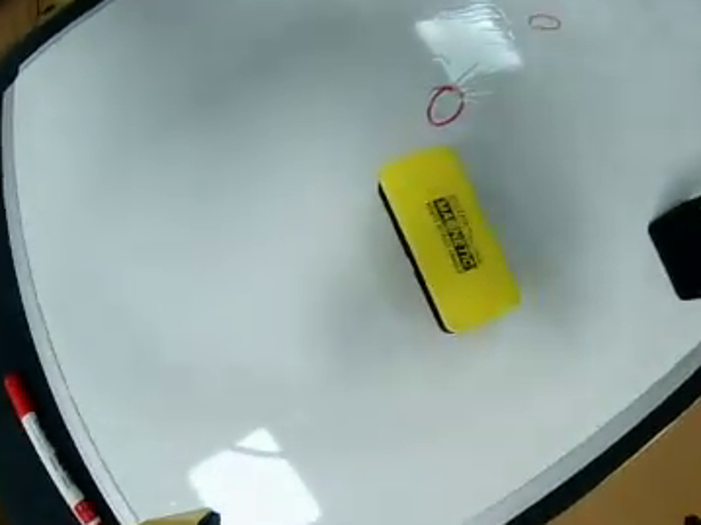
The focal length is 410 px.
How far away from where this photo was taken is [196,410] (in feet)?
0.777

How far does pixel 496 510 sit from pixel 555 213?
0.211 m

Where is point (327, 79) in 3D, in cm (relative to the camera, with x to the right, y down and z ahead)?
(-2.3, -13.5, 28.2)

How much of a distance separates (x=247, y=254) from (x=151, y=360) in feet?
0.305

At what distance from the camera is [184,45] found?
0.963 feet

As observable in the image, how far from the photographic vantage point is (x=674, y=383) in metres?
0.237

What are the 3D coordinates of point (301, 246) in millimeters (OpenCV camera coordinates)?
(-31, -10, 257)

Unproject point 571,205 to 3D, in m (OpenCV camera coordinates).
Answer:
(0.154, -0.046, 0.264)

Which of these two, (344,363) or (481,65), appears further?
(481,65)

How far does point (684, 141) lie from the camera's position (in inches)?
11.13

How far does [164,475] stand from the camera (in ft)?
0.749

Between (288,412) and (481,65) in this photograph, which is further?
(481,65)

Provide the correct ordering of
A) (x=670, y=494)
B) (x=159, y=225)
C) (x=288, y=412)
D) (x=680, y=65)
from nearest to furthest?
(x=288, y=412) < (x=159, y=225) < (x=680, y=65) < (x=670, y=494)

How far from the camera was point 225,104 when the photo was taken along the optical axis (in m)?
0.279

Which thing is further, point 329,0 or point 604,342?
point 329,0

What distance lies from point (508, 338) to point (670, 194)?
204 millimetres

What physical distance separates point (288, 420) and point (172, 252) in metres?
0.131

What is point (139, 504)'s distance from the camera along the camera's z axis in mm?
224

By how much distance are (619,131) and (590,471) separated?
27.8 cm

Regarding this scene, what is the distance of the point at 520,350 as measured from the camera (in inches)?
9.56

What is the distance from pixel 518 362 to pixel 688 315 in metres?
0.165

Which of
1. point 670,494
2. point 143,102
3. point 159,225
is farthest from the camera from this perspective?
point 670,494

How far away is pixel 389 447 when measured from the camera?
0.231m
